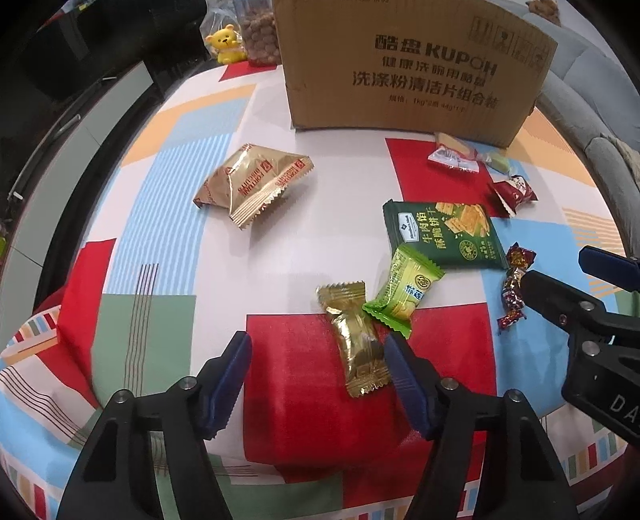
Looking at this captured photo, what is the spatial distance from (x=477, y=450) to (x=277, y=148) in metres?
0.276

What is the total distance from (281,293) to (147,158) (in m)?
0.244

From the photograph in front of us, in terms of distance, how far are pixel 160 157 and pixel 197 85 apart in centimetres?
20.4

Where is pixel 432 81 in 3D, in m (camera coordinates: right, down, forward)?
(0.091, -0.151, 0.135)

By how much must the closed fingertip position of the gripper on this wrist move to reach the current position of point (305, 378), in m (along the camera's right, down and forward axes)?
(-0.006, 0.023, -0.006)

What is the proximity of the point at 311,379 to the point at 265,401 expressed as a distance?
29 mm

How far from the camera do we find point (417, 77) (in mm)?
135

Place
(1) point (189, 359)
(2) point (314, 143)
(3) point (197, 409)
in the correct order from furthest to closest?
(2) point (314, 143) > (1) point (189, 359) > (3) point (197, 409)

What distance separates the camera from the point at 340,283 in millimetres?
143

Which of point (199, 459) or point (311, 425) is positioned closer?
point (199, 459)

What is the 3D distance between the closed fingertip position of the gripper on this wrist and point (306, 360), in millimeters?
15

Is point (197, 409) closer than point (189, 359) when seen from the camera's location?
Yes

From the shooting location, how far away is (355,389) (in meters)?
0.114

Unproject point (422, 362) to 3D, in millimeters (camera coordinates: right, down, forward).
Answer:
(41, 36, 87)

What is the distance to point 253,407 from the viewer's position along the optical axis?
4.68 inches

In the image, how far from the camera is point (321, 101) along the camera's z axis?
16.6 cm

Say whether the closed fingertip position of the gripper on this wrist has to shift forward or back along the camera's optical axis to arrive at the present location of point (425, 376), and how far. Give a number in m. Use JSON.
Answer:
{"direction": "back", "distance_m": 0.052}

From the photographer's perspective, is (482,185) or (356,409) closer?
(356,409)

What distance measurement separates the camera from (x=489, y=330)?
124mm

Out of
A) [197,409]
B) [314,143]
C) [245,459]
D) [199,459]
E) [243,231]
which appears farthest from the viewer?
[314,143]

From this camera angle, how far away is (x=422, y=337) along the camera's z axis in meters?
0.127

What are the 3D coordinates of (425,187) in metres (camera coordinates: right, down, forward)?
(0.083, -0.065, 0.167)

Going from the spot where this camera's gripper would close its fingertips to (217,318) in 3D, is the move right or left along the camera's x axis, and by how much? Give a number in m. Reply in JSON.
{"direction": "left", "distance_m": 0.061}

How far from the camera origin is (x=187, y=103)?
26.3 cm

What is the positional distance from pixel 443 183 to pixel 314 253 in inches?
4.66

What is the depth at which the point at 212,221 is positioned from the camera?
0.168m
